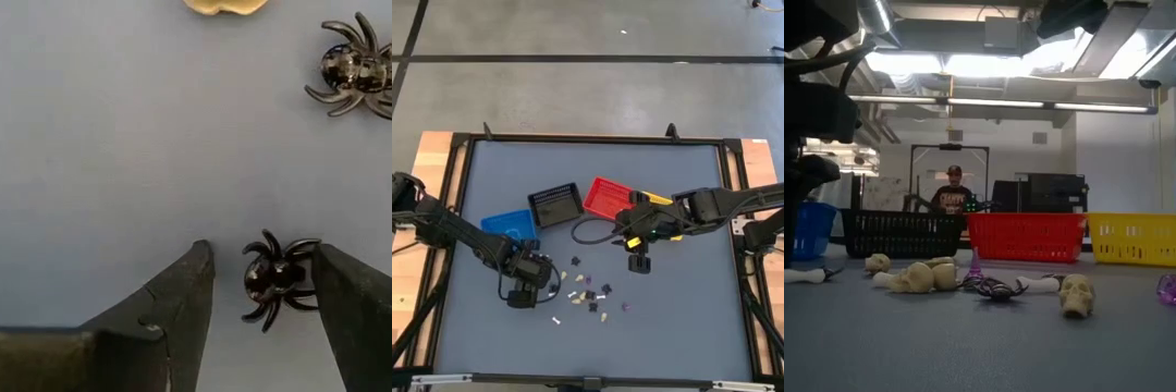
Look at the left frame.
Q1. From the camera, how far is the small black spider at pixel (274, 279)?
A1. Its depth is about 4.1in.

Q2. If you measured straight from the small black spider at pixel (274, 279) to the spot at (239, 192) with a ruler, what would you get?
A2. Straight line: 1.1in.

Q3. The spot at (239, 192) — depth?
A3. The depth is 4.1in.

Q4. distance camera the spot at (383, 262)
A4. 4.0in, roughly.

